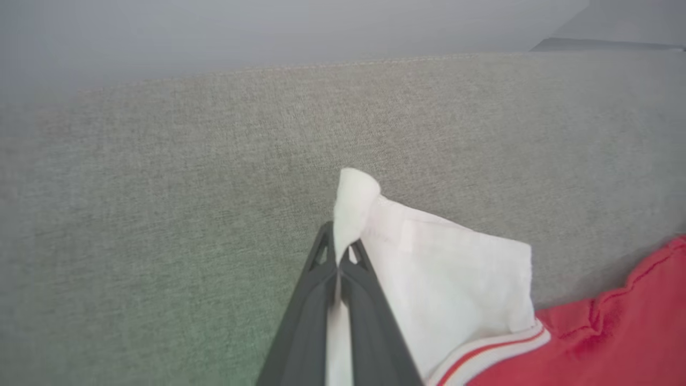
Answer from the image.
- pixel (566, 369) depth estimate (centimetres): 14.0
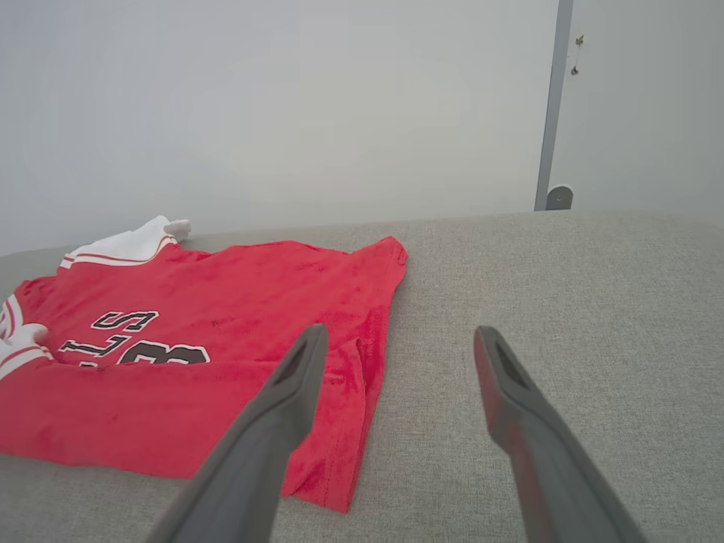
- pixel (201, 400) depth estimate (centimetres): 27.2
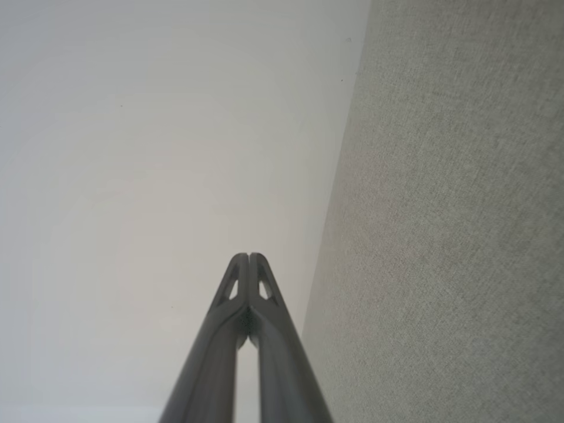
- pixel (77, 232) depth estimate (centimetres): 51.5
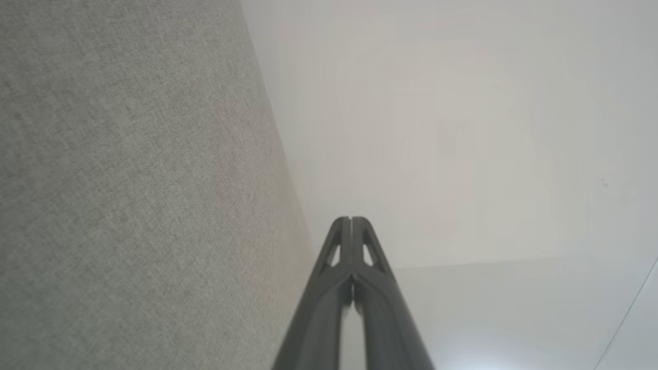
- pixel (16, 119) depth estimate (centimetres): 12.3
